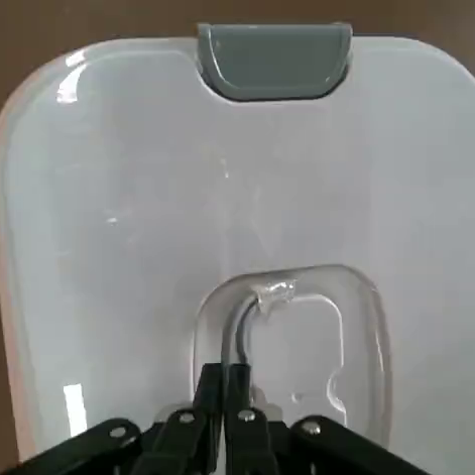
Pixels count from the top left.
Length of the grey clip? 6.4cm.
